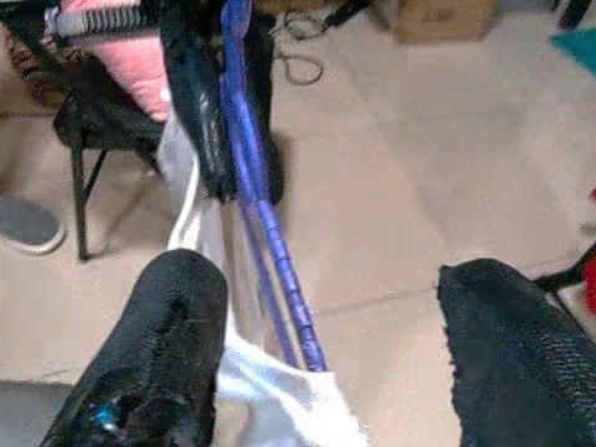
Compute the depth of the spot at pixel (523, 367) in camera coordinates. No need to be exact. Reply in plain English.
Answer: About 7 centimetres from the camera.
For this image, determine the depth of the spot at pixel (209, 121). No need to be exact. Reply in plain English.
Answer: 19 centimetres from the camera.
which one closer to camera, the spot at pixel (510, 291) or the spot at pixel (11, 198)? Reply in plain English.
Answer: Should be the spot at pixel (510, 291).
